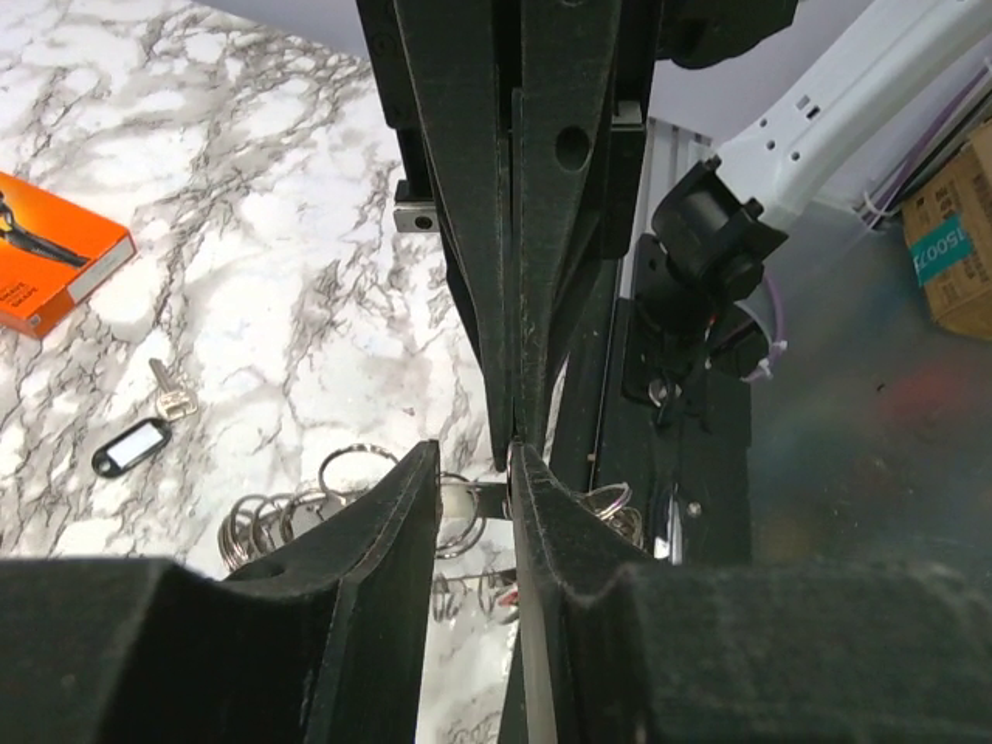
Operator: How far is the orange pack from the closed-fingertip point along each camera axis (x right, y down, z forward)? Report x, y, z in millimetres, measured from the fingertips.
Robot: (-305, -111, 275)
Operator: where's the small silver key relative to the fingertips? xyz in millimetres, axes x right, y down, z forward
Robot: (-211, -2, 258)
